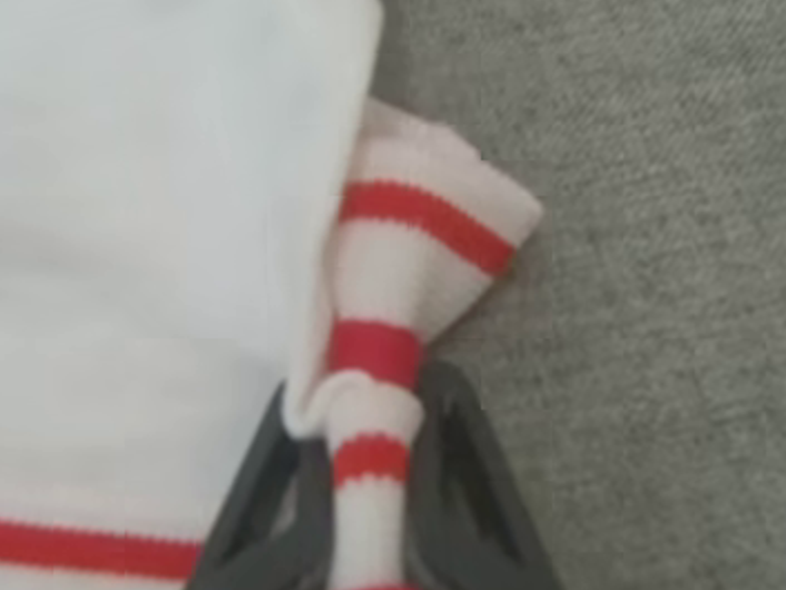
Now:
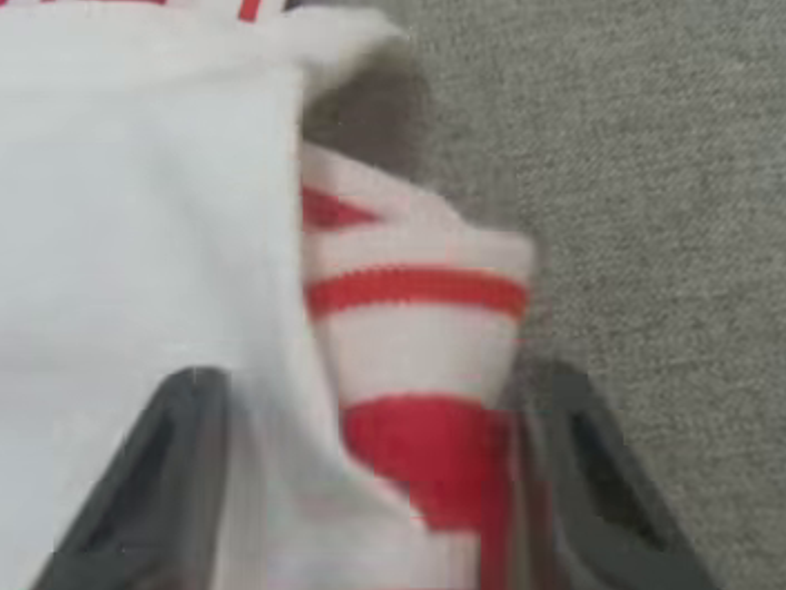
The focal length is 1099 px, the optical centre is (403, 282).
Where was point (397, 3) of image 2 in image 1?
hidden
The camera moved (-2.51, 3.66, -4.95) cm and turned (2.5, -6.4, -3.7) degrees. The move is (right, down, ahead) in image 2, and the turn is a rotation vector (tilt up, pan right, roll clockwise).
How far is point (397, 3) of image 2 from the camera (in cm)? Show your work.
In image 1: hidden, so can't triangulate
Depth by eye ≈ 17.4 cm
